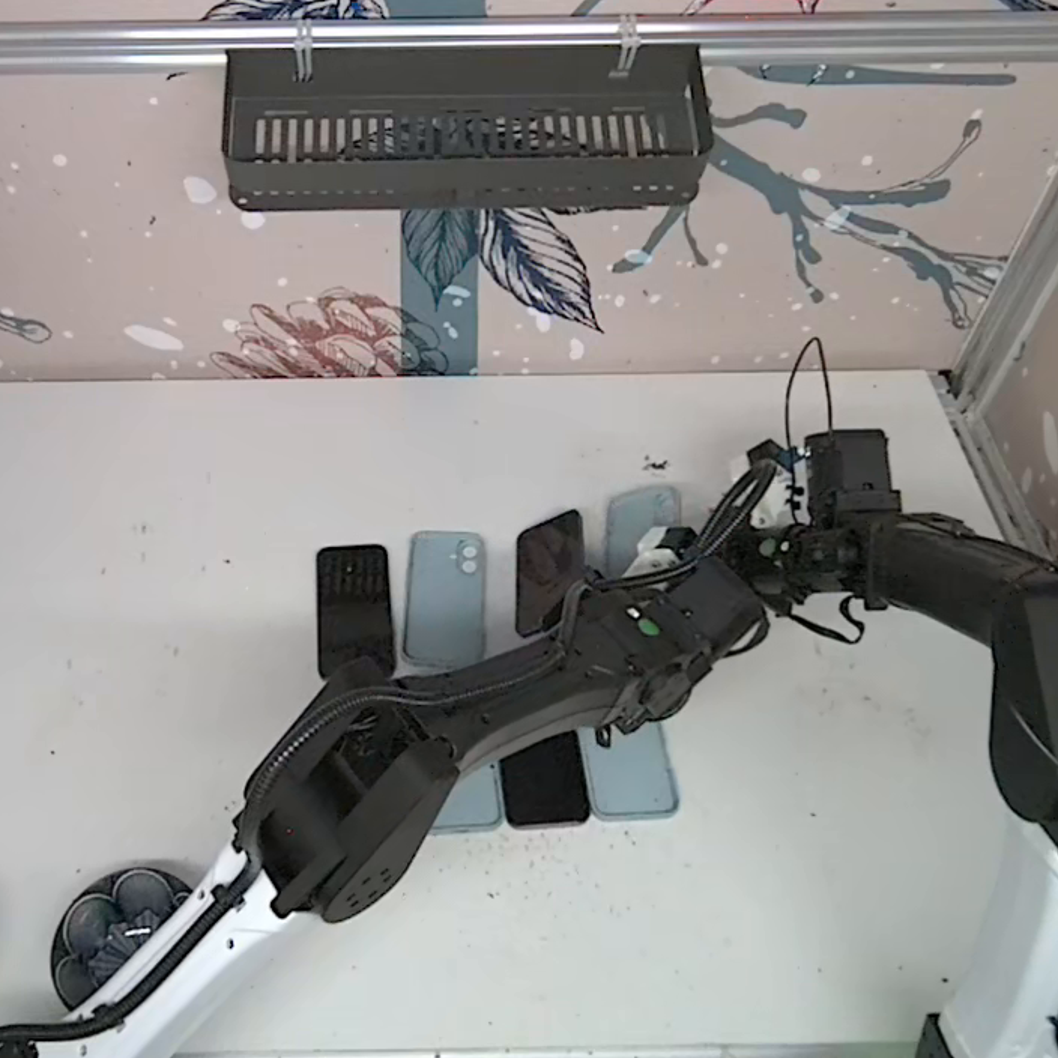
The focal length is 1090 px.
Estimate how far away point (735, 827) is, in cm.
91.0
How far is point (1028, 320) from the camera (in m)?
1.193
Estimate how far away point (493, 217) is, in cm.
114.8
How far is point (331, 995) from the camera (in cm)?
82.8
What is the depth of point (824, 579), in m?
0.827
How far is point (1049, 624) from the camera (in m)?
0.562
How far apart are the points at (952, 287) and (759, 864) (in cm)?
69.2
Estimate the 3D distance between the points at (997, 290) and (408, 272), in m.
0.648
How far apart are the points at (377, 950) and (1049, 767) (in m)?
0.510
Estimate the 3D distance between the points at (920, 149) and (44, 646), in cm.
97.6
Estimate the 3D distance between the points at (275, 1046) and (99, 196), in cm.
79.9
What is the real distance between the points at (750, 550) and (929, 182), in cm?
47.0
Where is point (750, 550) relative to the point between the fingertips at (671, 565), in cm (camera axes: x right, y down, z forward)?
4.2, -2.0, -9.9
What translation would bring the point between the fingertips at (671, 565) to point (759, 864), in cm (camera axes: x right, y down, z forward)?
3.8, 23.3, -13.6
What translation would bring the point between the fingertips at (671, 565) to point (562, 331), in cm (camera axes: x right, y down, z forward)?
-6.8, -25.0, 22.0
